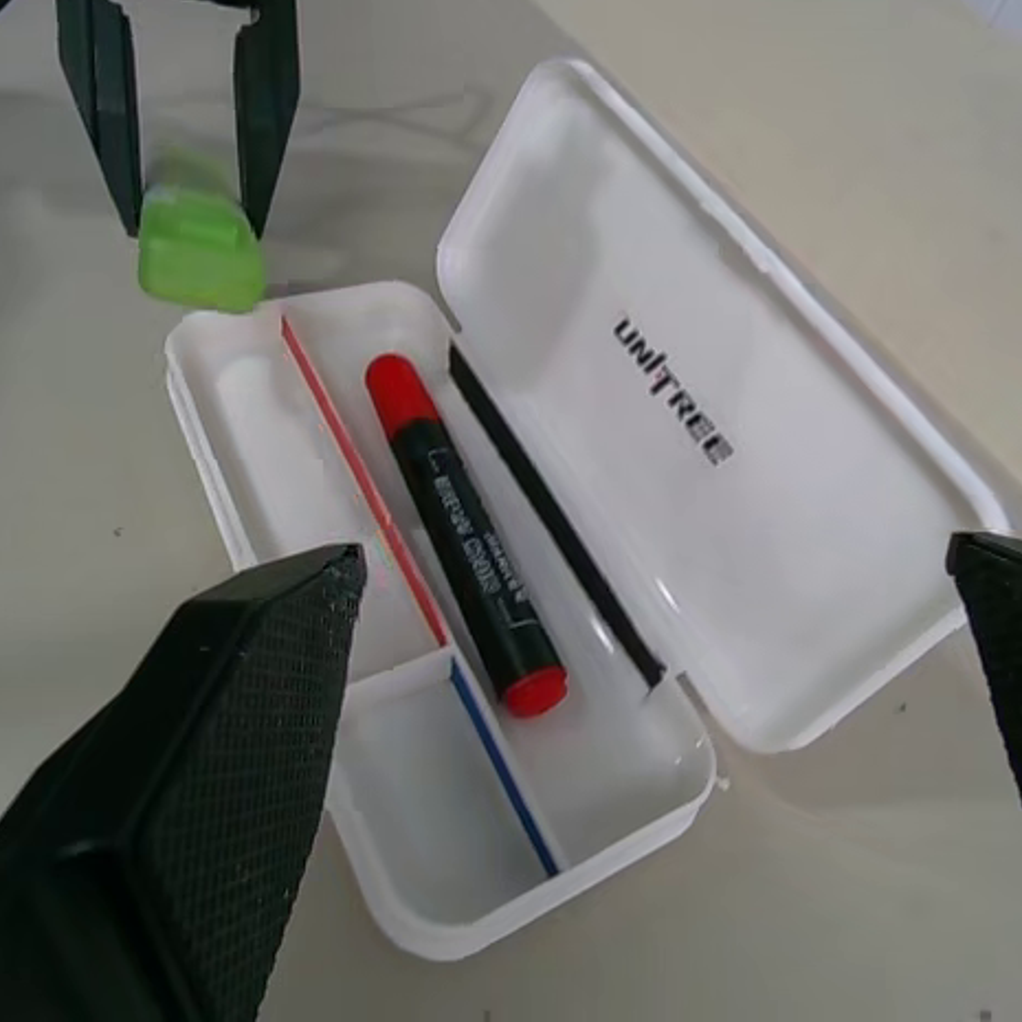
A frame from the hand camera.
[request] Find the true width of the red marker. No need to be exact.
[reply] around 2 centimeters
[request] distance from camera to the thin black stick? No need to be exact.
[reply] around 26 centimeters
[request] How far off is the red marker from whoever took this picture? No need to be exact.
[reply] around 24 centimeters
